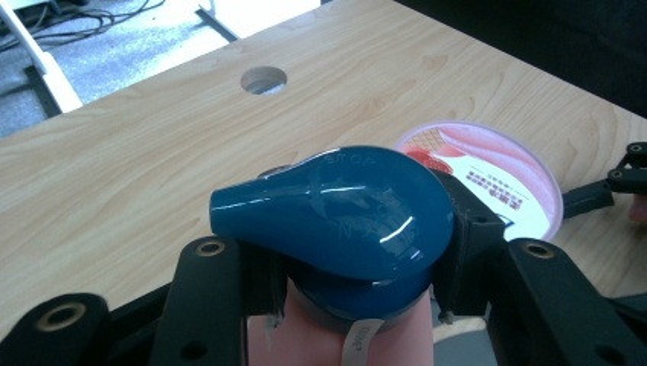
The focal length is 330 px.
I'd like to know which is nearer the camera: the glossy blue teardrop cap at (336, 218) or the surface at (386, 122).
the glossy blue teardrop cap at (336, 218)
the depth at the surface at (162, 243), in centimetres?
23.7 cm
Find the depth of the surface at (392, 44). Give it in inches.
15.7 in
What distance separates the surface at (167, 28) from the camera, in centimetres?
154.2 cm
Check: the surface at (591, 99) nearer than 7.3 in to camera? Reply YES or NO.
NO
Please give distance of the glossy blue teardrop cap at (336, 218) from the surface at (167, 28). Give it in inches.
71.0 in
